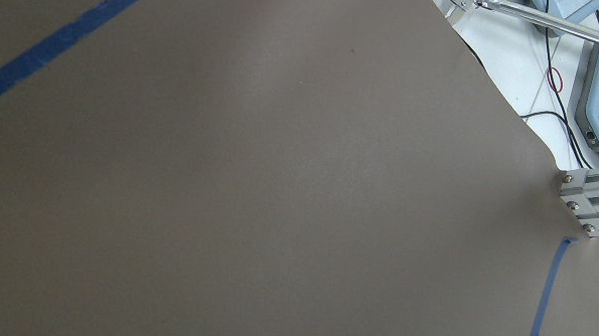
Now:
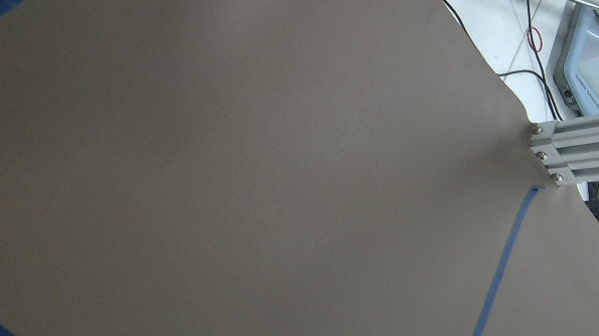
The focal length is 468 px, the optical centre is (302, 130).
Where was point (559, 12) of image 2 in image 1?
[577, 52]
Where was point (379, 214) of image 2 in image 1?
[410, 272]
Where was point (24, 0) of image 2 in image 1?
[55, 58]
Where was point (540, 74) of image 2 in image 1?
[561, 116]
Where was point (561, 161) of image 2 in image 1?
[593, 211]
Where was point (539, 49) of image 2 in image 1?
[559, 90]
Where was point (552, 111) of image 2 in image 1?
[575, 153]
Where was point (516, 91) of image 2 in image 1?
[541, 134]
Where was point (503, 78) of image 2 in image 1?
[526, 120]
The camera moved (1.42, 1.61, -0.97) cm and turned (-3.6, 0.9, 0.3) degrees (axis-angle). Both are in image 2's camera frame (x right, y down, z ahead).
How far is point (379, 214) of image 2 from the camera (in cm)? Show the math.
Same point in image 1: (410, 272)
Lens distortion: small
With the camera's turn undone = (410, 272) rotated by (3.6, -0.9, -0.3) degrees = (401, 239)
Disparity in y = 239 − 214 = 25 px
Pixels from centre = 239 − 130 = 109 px
Depth = (focal length × move down − pixels from centre × move ahead) / disparity = (468 × 1.61 − 109 × (-0.97)) / 25 = (753.48 − (-105.73)) / 25 = 859.21 / 25 = 34.4 cm
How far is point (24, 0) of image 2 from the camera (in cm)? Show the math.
Same point in image 1: (55, 58)
Lens distortion: small
With the camera's turn undone = (55, 58) rotated by (3.6, -0.9, -0.3) degrees = (42, 28)
Disparity in y = 28 − 0 = 28 px
Pixels from centre = 28 − 130 = -102 px
Depth = (focal length × move down − pixels from centre × move ahead) / disparity = (468 × 1.61 − (-102) × (-0.97)) / 28 = (753.48 − 98.94) / 28 = 654.54 / 28 = 23.4 cm
